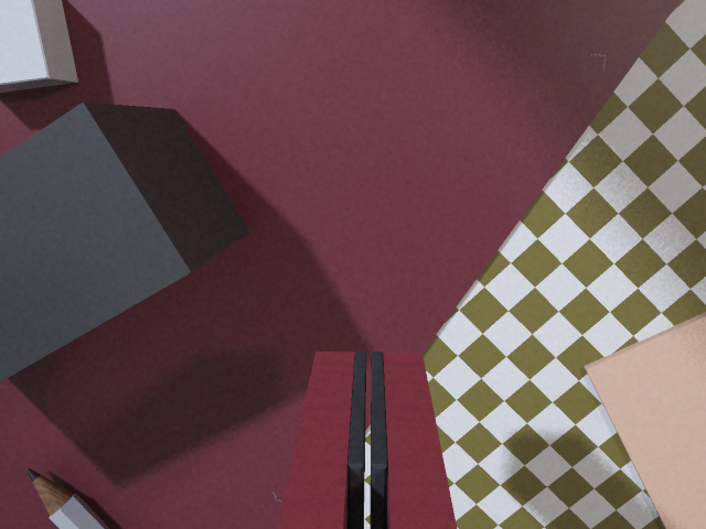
The Euclidean distance from the point at (x=271, y=42) to the block located at (x=100, y=223) measures 7 cm.
The Euclidean distance from the point at (x=525, y=165) to the point at (x=524, y=234) measures 2 cm.
The Euclidean distance from the point at (x=667, y=517) to the point at (x=284, y=50) measures 18 cm.
The Euclidean distance from the point at (x=502, y=263) to the point at (x=202, y=428) measures 11 cm.
The point at (x=502, y=263) has a depth from the camera of 17 cm.
